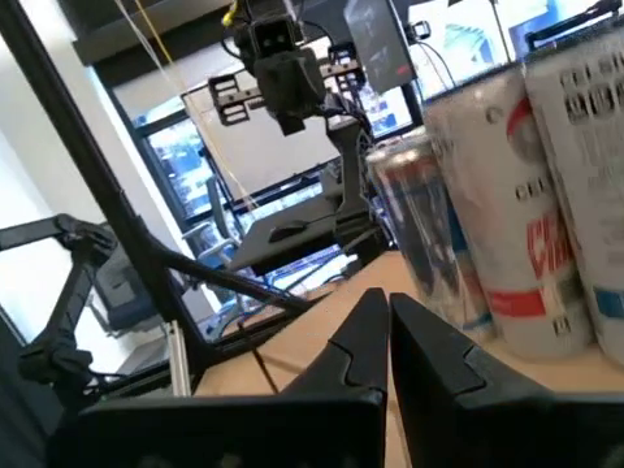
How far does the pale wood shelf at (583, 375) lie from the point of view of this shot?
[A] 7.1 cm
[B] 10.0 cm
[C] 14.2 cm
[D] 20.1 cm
D
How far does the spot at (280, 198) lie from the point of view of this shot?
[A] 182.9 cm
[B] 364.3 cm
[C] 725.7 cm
B
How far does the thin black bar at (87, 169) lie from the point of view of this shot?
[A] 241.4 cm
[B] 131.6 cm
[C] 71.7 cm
C
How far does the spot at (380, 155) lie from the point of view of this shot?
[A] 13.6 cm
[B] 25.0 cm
B
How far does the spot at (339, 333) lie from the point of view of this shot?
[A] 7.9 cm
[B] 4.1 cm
A
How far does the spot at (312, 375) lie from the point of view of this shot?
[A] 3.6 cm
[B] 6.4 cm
B
